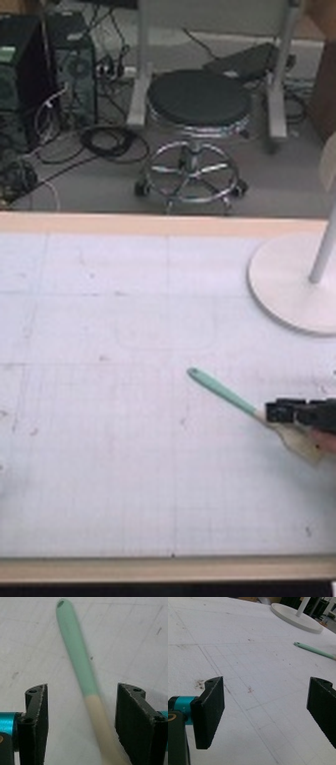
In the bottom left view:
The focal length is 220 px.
In camera coordinates, the spatula @ 89,699 has a depth of 136 mm.
The camera depth at the spot at pixel 57,645 is 179 mm.
Of the spot at pixel 60,602 and the spot at pixel 59,712, the camera is farther from the spot at pixel 60,602.
